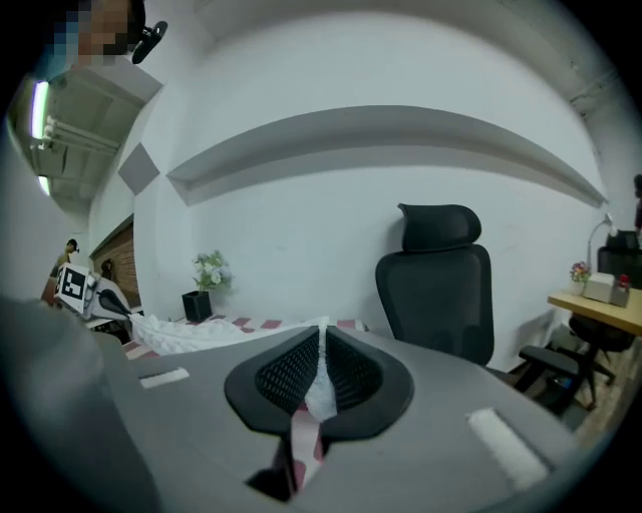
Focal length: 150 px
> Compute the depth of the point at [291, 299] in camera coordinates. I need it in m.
0.598 metres
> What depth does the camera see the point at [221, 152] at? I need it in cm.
50.6 centimetres
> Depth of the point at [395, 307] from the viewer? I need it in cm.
35.8 centimetres
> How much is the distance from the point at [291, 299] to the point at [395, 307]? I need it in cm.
40.1 centimetres
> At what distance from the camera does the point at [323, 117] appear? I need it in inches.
16.3 inches
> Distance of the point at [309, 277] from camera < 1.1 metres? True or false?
True
